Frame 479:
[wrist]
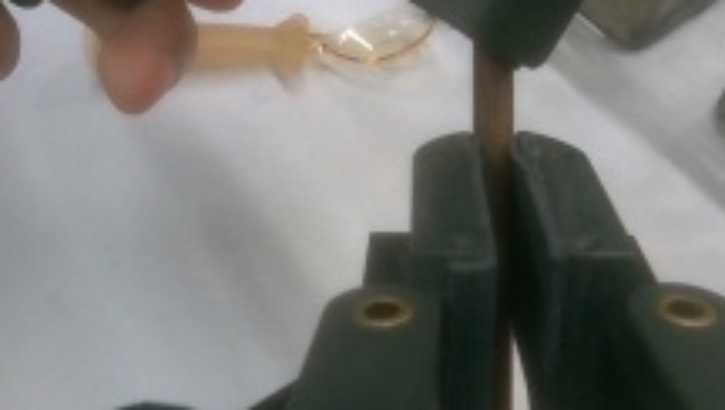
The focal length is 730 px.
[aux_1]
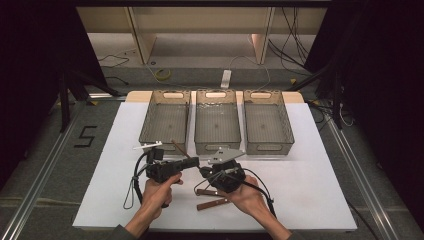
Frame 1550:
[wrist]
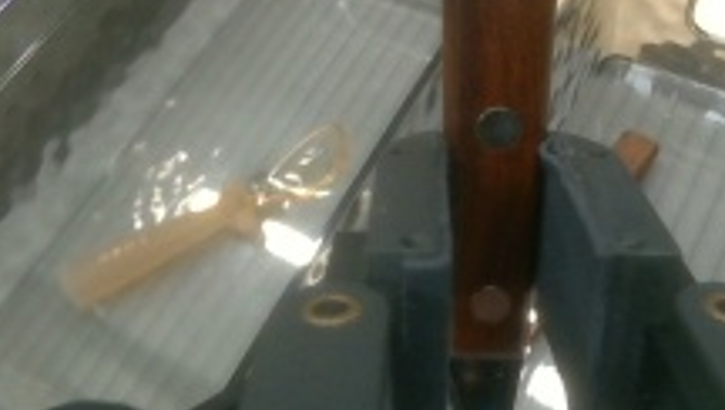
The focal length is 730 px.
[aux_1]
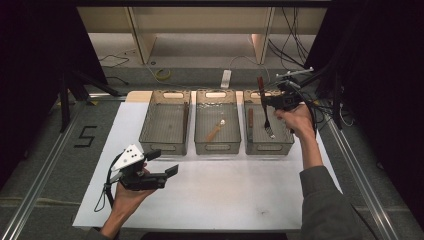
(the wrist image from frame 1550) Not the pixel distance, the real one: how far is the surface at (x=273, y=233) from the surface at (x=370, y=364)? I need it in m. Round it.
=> 0.26
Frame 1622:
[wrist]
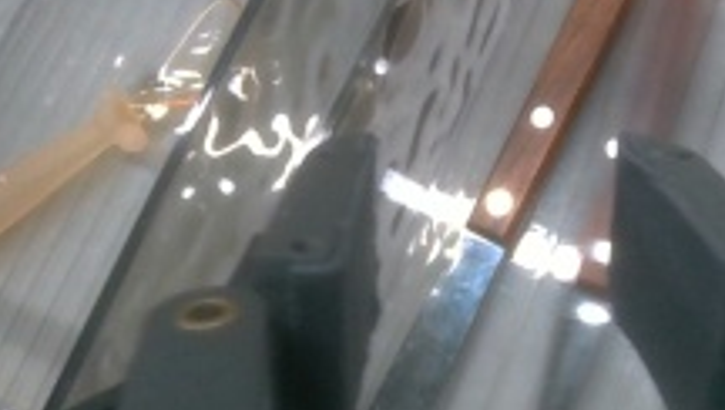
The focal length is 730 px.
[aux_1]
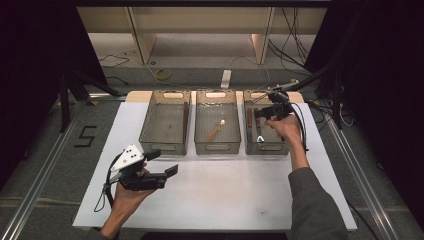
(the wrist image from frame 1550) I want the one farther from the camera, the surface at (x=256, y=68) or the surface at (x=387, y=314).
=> surface at (x=256, y=68)
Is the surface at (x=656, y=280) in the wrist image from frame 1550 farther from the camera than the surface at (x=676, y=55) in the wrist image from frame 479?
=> No.
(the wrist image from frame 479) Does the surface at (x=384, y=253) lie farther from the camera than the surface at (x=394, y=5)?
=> No.
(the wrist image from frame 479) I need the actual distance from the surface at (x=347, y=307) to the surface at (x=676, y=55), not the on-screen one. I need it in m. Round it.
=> 0.23
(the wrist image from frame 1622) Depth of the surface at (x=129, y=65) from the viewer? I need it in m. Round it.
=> 0.26
